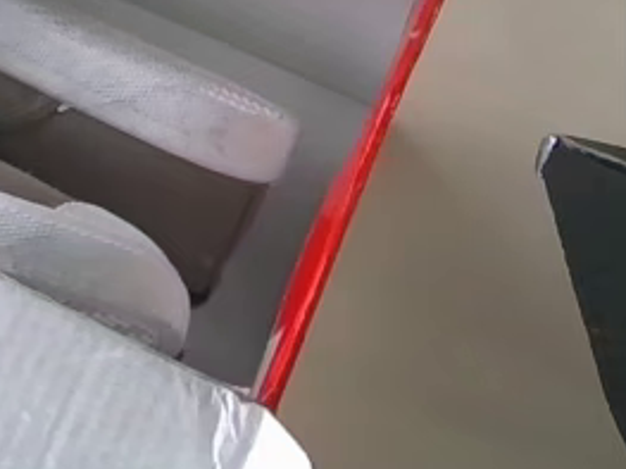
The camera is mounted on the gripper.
Operator: what is distance of the spot at [148, 277] to the camera
Robot: I'd say 21.8cm.
Operator: Which object, the spot at [567, 213] or the spot at [215, 98], has more distance to the camera?
Robot: The spot at [215, 98] is farther.
Operator: From where this photo was taken, how far away is the spot at [72, 236]?
Robot: 20.9cm.
Operator: Which is nearer in depth, the spot at [617, 324] or the spot at [144, 348]?
Robot: The spot at [617, 324], it seems.
